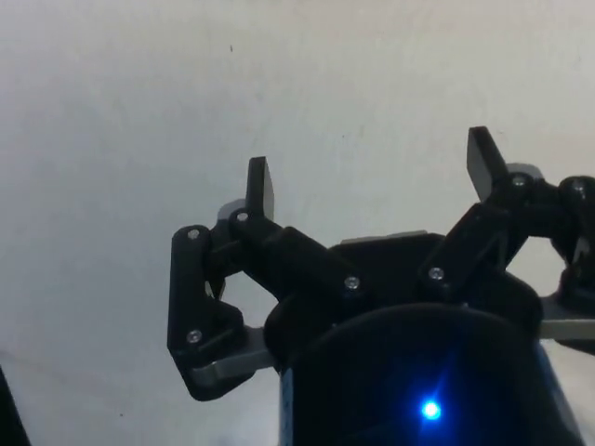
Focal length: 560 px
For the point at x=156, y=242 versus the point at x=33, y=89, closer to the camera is the point at x=33, y=89.
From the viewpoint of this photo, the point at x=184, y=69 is 47.8 centimetres away.
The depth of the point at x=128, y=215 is 54.6 centimetres.
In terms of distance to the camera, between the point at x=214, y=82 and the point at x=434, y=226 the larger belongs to the point at x=434, y=226.
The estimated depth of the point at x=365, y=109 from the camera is 50.5 centimetres.
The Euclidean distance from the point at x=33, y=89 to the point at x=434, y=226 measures 38.9 centimetres.
